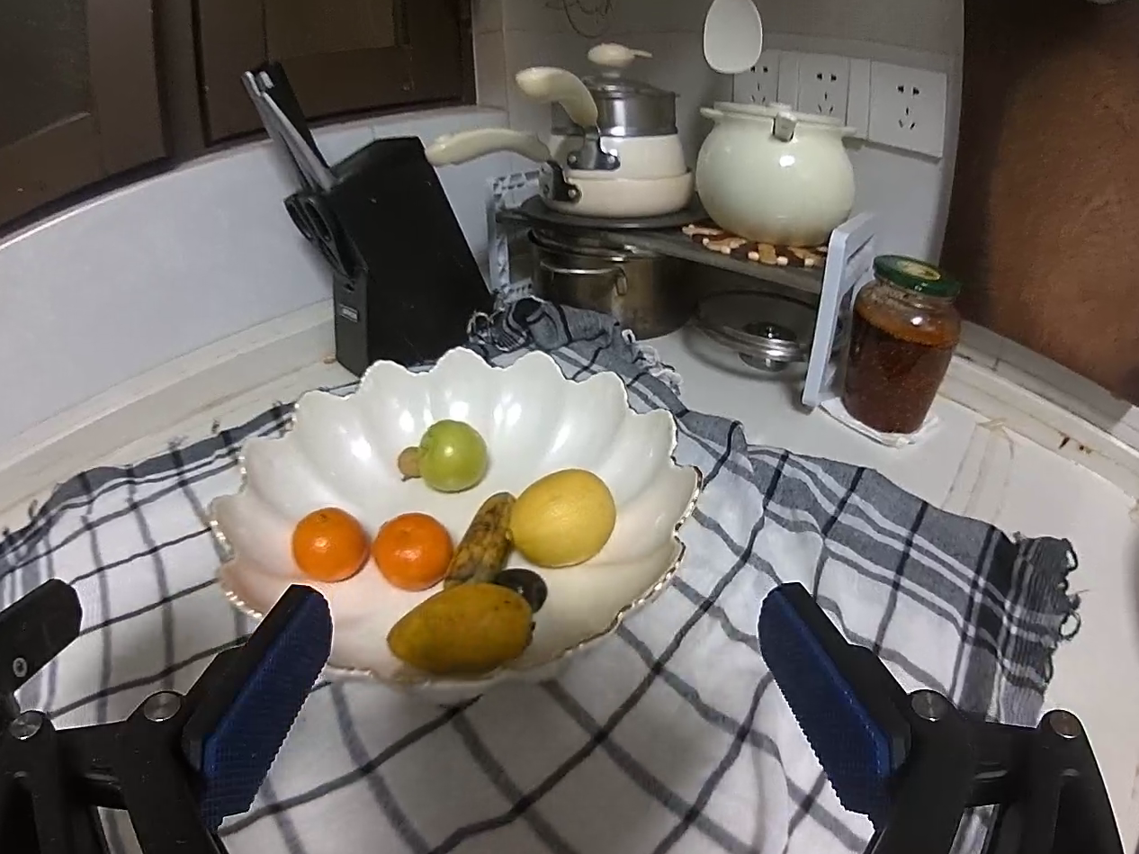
**Splitting the image with a vertical line between the mango and the cream kettle, is the mango in the right or left part? Format: JSON**
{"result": "left"}

**Suppose the image is cut down the middle and the two halves trade places. Would the cream kettle then sit in the right-hand half? Format: JSON**
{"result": "no"}

**Which way, left or right, should you tell someone standing behind the camera and facing the same way to turn so the jar is straight ahead? Format: JSON**
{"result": "right"}

**If I push the jar from its right side, will it move toward the centre or away from the centre of the photo? Format: JSON**
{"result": "toward the centre"}

**For a loop over y counting down from height-1 in top-left-origin pixel coordinates, which is reached first, the cream kettle or the lemon? Format: JSON**
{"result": "the lemon"}

